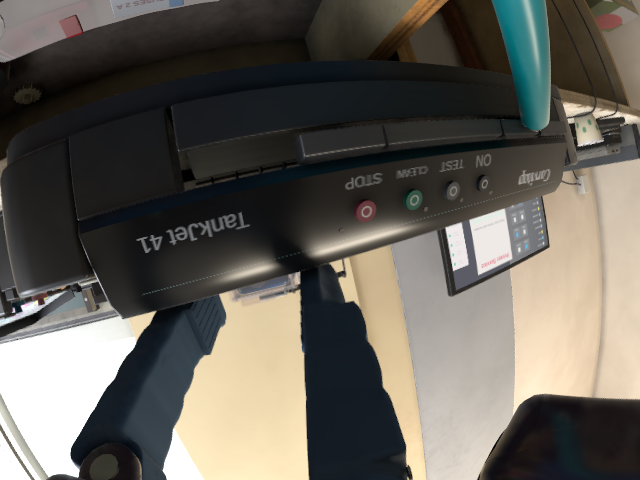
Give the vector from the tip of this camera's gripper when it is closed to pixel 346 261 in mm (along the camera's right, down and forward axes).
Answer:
(71, 28, 516)

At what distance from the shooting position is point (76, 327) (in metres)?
0.577

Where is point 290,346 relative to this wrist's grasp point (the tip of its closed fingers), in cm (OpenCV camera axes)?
(-5.7, 22.1, 48.0)

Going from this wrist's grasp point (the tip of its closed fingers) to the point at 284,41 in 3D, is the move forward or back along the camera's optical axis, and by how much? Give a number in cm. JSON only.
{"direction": "forward", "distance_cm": 9.0}

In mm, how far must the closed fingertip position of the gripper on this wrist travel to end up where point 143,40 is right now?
251

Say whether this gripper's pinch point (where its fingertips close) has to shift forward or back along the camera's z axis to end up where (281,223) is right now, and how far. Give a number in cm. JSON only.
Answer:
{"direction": "back", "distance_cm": 6.3}

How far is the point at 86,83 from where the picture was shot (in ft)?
0.737

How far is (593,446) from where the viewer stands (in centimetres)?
3.7

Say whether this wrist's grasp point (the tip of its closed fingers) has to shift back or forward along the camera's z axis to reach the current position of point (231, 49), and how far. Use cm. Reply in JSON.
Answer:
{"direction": "forward", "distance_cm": 7.5}

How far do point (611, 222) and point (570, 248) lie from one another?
380 mm

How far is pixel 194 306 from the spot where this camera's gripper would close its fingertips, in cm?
7.2

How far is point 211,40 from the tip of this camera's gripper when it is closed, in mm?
244

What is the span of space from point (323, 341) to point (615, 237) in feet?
5.569

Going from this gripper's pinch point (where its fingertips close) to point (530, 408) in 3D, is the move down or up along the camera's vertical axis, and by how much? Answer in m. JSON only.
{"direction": "down", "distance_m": 0.024}

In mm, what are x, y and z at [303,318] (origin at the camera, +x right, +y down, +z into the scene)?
(-6, 29, 111)

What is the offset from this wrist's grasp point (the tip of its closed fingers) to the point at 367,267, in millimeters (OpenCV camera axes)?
(123, 44, 539)

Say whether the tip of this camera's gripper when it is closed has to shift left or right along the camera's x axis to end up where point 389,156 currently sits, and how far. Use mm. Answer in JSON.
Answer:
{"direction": "right", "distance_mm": 42}

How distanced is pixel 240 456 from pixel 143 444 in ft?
2.454

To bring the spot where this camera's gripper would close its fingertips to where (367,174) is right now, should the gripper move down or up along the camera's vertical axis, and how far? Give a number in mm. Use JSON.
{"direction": "up", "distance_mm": 51}

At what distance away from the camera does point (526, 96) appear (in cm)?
13.5
